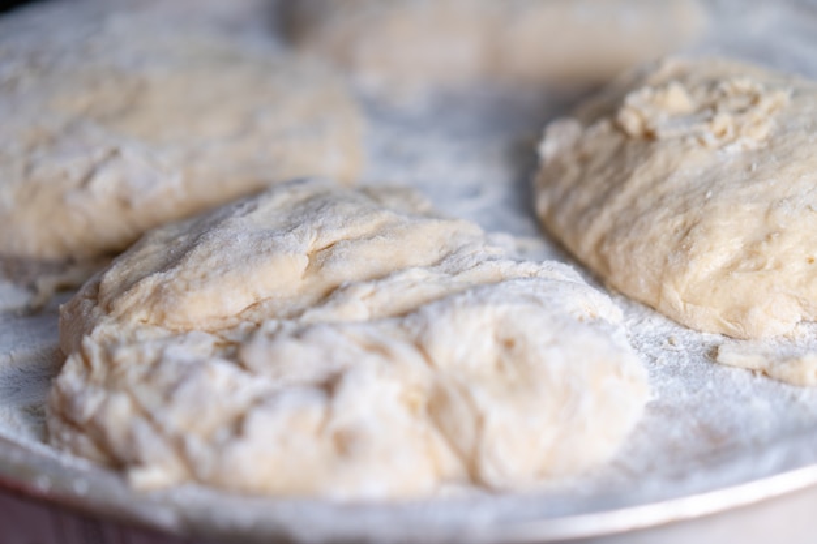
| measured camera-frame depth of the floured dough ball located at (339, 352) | 26.8 centimeters |
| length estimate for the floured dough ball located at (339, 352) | 12.0 centimeters |
